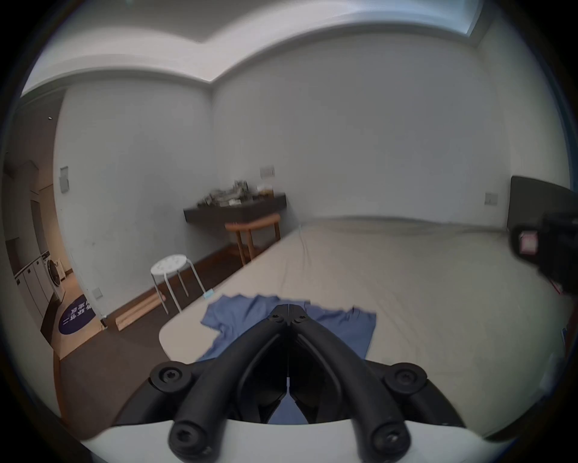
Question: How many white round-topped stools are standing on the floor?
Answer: One

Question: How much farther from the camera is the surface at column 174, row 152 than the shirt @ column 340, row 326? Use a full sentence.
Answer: In this image, the surface at column 174, row 152 is behind the shirt @ column 340, row 326 by roughly 1.05 meters.

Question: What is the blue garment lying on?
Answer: The blue garment is lying on the bed with a pale cover.

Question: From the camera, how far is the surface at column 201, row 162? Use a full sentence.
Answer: The z-distance from the camera to the surface at column 201, row 162 is 1.79 meters.

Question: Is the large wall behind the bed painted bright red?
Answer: No, it is a pale whitish grey.

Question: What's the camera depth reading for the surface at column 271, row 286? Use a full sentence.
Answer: Along the camera's viewing axis, the surface at column 271, row 286 is 0.67 meters out.

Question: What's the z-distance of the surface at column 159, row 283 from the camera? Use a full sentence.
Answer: The scene depth at the surface at column 159, row 283 is 1.38 meters.

